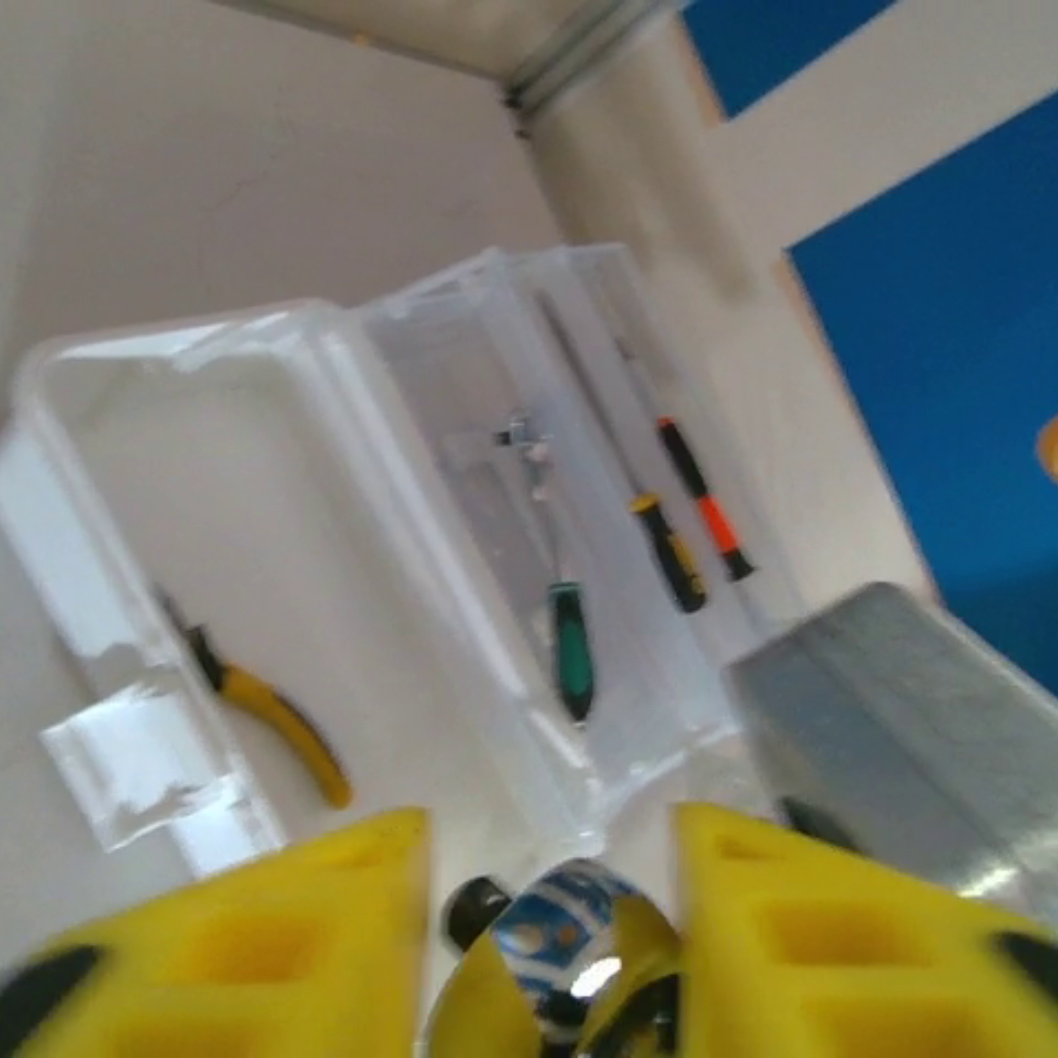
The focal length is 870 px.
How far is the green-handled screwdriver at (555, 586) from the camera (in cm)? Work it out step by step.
Real size ≈ 14.0 cm
Edge pixels: (515, 415), (587, 718)
Size in pixels = √((587 - 515)² + (718 - 415)²) = 311 px
Distance from the camera = focal length × real size / size in pixels = 870 × 14.0 / 311 = 39.2 cm
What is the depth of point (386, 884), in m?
0.073
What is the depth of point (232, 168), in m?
0.453
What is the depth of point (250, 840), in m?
0.275
